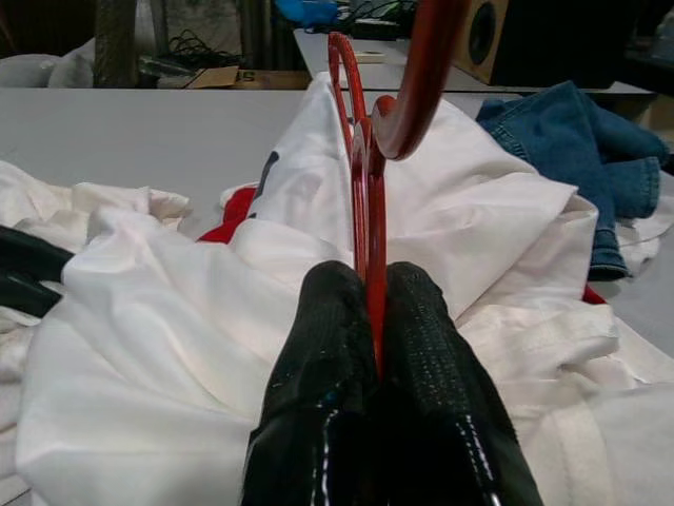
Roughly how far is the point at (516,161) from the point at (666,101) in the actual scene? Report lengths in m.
0.981 metres
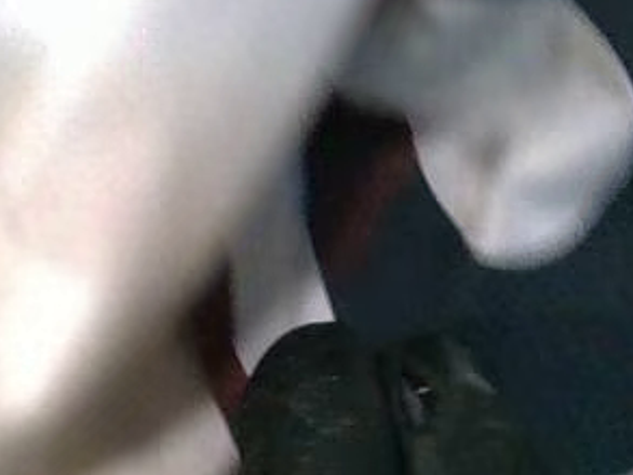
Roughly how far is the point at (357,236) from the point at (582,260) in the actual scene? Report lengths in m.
0.029 metres
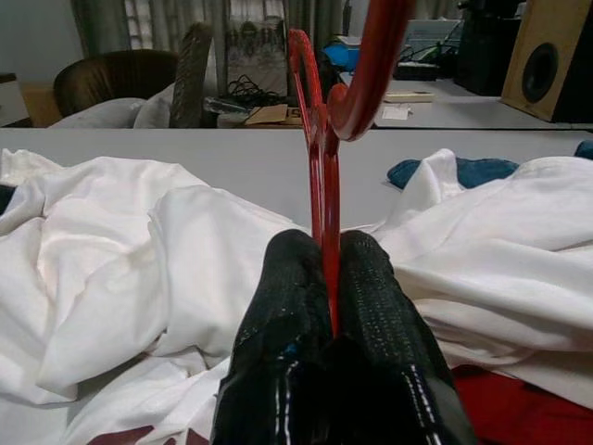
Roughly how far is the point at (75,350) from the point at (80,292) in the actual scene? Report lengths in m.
0.065 metres
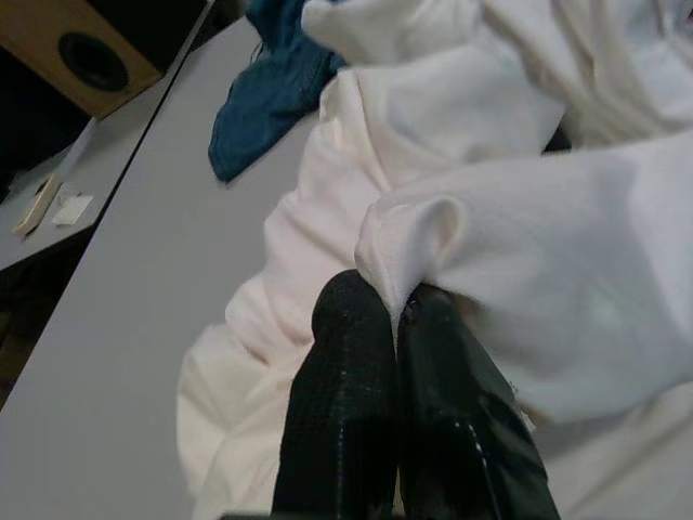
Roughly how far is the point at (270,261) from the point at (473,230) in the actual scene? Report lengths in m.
0.142 metres
